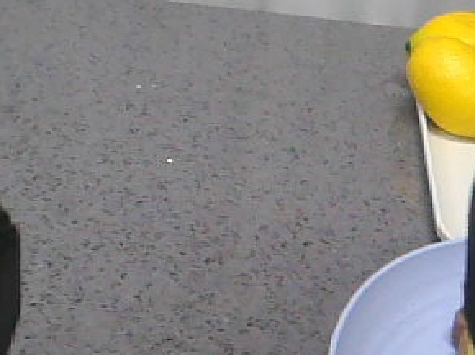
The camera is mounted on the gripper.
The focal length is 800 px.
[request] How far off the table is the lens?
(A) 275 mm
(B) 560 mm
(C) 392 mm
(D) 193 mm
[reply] (A)
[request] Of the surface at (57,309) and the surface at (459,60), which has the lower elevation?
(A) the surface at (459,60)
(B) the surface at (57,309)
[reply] (B)
